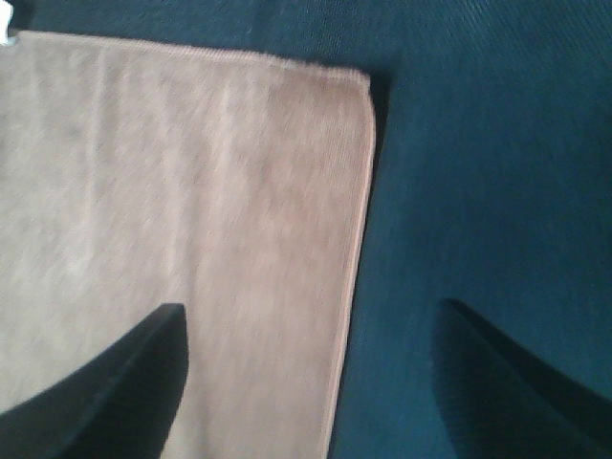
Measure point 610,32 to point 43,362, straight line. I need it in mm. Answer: roughly 336 mm
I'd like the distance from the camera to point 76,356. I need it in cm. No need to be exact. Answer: roughly 29 cm
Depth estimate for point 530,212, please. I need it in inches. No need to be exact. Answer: roughly 7 in
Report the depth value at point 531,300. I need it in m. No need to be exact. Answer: roughly 0.19 m
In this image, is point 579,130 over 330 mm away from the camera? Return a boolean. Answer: false
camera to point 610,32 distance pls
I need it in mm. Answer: roughly 173 mm
